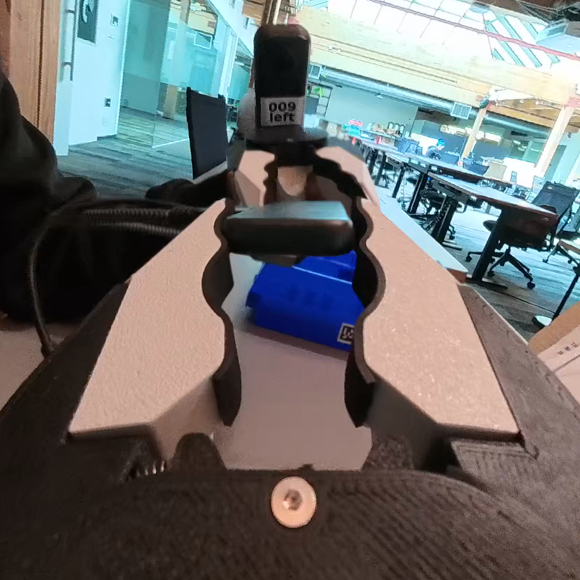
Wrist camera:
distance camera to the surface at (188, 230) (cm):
11
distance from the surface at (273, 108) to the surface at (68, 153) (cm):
457
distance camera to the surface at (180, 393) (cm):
7
